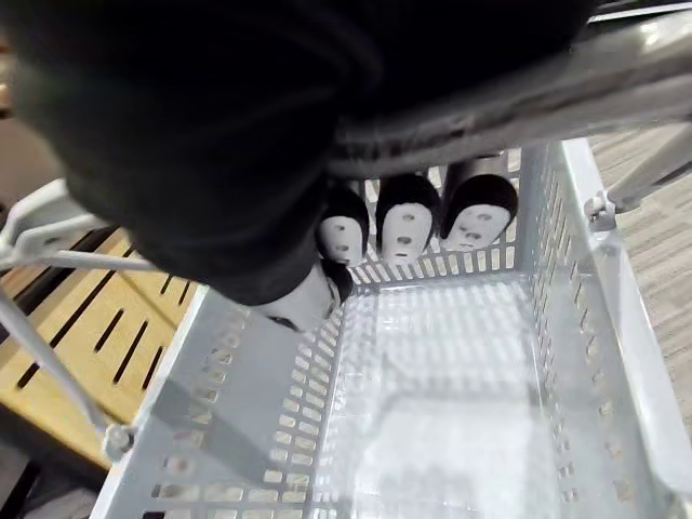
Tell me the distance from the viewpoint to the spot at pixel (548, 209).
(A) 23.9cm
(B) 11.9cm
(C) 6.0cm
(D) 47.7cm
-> (A)
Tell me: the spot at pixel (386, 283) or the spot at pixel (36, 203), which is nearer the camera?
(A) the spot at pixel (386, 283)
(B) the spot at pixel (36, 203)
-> (B)
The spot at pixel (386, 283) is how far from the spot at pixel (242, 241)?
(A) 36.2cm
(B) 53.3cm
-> (A)
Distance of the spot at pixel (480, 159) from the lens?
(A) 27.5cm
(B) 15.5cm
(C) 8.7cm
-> (C)
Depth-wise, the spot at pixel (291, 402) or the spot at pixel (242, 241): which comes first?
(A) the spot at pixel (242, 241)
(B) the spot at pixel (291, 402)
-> (A)
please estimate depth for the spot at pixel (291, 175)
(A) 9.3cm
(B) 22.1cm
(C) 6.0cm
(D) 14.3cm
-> (C)
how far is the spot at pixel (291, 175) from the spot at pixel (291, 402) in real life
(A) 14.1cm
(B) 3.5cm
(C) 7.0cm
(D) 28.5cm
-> (D)
